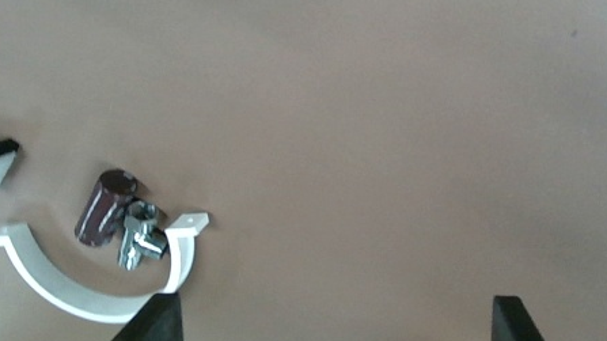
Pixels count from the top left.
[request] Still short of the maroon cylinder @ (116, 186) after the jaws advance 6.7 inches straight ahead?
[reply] yes
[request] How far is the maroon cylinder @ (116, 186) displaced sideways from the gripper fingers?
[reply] The off-center distance of the maroon cylinder @ (116, 186) from the gripper centerline is 7.4 inches left.
